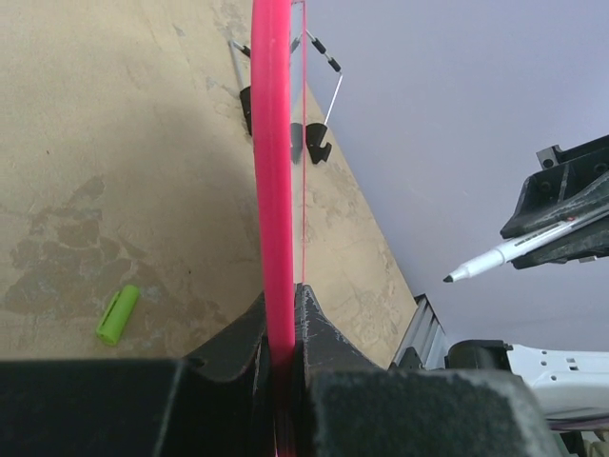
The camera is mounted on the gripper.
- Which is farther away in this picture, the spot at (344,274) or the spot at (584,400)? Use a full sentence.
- Of the pair the spot at (344,274) and the spot at (584,400), the one farther out is the spot at (344,274).
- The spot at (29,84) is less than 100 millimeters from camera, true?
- no
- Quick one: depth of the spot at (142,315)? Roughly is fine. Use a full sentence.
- The spot at (142,315) is at a depth of 266 millimeters.
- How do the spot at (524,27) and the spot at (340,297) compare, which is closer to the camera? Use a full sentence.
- The spot at (524,27) and the spot at (340,297) differ in depth, and the closer of them is the spot at (340,297).
